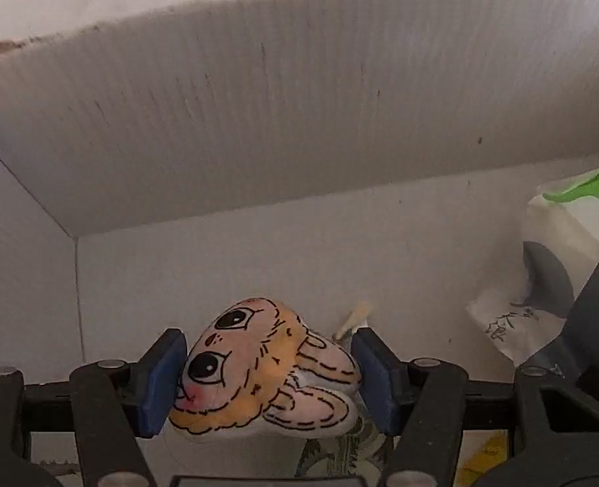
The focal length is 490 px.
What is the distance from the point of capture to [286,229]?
209 mm

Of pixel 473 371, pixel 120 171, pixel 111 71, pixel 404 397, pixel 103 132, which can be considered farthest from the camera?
pixel 473 371

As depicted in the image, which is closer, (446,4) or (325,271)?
(446,4)

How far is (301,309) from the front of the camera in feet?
0.648

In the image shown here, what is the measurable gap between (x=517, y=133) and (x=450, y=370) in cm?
13.2

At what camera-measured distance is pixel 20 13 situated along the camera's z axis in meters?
0.261

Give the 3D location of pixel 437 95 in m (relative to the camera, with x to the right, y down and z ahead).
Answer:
(0.049, -0.051, 0.163)

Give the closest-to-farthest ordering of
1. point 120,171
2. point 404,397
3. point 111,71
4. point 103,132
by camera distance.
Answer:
point 404,397
point 111,71
point 103,132
point 120,171

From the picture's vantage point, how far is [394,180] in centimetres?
21.4

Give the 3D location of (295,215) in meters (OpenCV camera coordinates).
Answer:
(-0.002, -0.012, 0.212)

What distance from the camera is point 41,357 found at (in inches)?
5.79

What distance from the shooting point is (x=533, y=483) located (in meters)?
0.058

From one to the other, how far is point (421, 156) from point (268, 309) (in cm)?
9.9

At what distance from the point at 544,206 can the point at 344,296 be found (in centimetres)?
9.1

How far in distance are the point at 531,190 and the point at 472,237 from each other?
0.042 meters

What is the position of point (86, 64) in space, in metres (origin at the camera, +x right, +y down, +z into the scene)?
(-0.058, -0.049, 0.119)

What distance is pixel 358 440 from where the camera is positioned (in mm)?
166

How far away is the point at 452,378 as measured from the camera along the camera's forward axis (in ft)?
0.319

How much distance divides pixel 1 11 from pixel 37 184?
0.200 m

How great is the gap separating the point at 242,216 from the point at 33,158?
0.092 metres

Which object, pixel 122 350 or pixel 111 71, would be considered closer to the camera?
pixel 111 71

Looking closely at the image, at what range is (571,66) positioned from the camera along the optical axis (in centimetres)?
15.5
